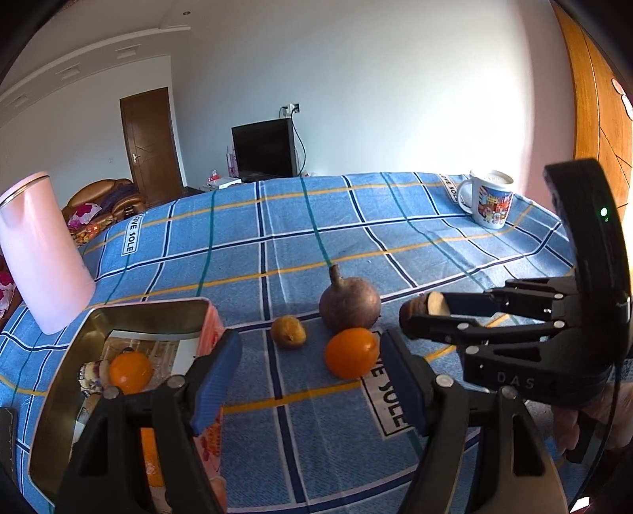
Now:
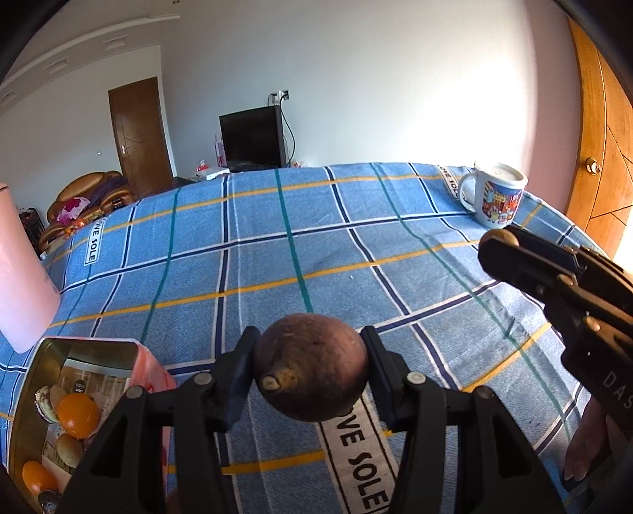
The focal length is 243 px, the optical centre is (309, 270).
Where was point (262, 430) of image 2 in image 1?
[309, 368]
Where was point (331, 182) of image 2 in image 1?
[349, 188]
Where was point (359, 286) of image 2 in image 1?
[376, 268]
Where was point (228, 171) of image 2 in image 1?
[239, 181]
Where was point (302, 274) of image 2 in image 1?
[330, 260]
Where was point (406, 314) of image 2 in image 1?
[414, 287]
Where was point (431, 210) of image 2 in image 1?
[433, 212]
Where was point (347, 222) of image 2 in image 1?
[363, 221]
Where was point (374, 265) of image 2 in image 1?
[387, 253]
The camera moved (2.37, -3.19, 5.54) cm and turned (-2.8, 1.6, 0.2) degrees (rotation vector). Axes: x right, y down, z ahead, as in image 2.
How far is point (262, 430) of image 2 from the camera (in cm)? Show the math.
Same point in image 1: (309, 368)
Lens distortion: too large to triangulate
Depth ~ 12.2 cm
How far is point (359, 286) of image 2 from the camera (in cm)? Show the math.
Same point in image 1: (376, 268)
Lens distortion: small
With the camera's turn undone = (376, 268) rotated by (2.8, -1.6, -0.2) degrees = (369, 256)
Parallax in y = 256 - 286 = -30 px
Pixels from centre = 256 - 270 = -14 px
Depth = (focal length * move down - pixels from centre * move ahead) / parallax = (243 * (-3.19) - (-14) * 5.54) / (-30) = (-775.17 - (-77.56)) / (-30) = -697.61 / (-30) = 23.3 cm
